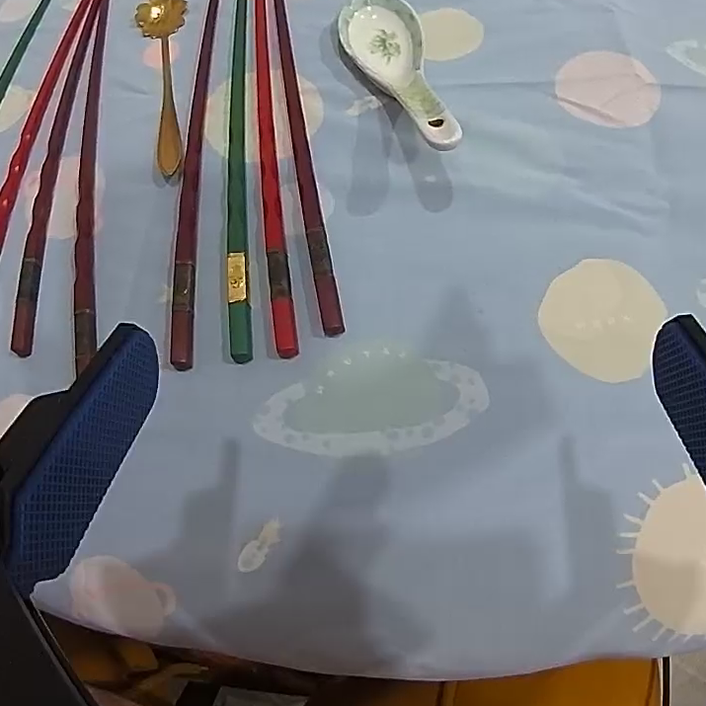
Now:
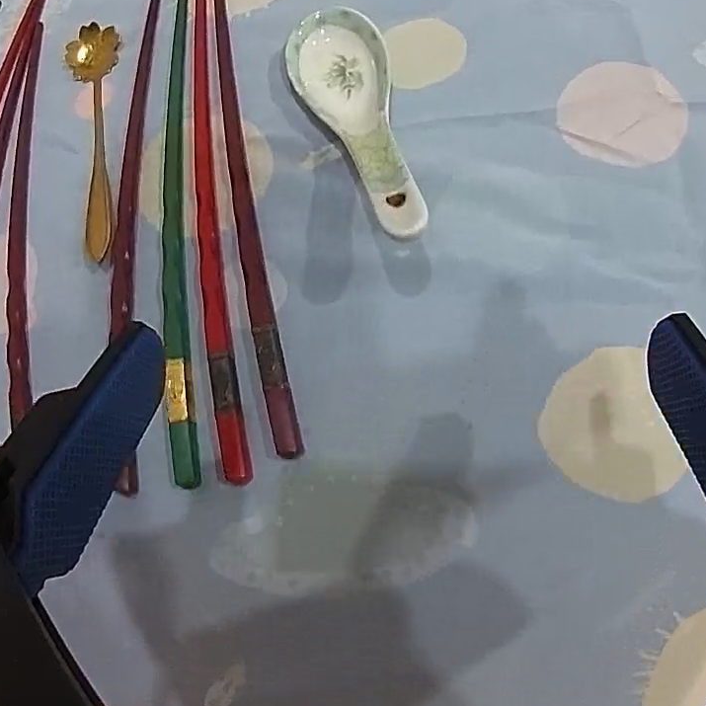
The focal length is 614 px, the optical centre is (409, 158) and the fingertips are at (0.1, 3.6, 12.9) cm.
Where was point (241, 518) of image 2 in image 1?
[285, 388]
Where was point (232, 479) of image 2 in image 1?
[281, 353]
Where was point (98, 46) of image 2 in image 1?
[167, 9]
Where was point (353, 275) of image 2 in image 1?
[389, 195]
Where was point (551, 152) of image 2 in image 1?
[549, 113]
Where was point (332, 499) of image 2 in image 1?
[366, 370]
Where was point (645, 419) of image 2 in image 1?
[624, 316]
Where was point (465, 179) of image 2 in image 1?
[480, 128]
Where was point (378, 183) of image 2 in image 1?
[422, 113]
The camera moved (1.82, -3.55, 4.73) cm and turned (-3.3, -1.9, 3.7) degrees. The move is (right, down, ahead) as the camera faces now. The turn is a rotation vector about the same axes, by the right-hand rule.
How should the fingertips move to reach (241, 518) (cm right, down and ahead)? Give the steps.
In image 1: (285, 388)
Lens distortion: too large to triangulate
Depth by eye: about 14.8 cm
Right of the camera: about -4.8 cm
Down from the camera: about 10.2 cm
Offset = (right, down, depth) - fingertips = (-4.8, 10.2, 14.8) - (0.1, 3.6, 12.9) = (-4.9, 6.6, 1.9) cm
Would the fingertips close on that exact spot? no
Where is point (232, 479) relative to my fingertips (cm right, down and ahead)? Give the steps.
In image 1: (281, 353)
Lens distortion: too large to triangulate
Depth by eye: about 15.1 cm
Right of the camera: about -5.0 cm
Down from the camera: about 9.0 cm
Offset = (right, down, depth) - fingertips = (-5.0, 9.0, 15.1) - (0.1, 3.6, 12.9) = (-5.1, 5.4, 2.2) cm
Would the fingertips close on that exact spot? no
